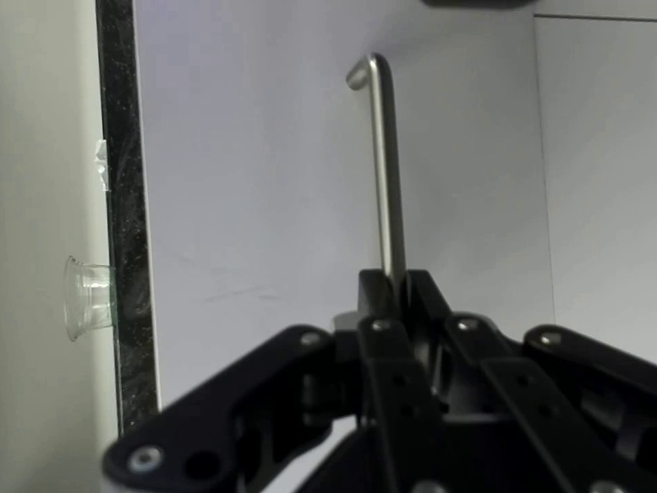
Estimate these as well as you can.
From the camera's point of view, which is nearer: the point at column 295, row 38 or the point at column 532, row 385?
point at column 532, row 385
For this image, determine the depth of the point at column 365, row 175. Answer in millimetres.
203
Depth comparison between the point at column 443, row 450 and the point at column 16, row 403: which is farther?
point at column 16, row 403
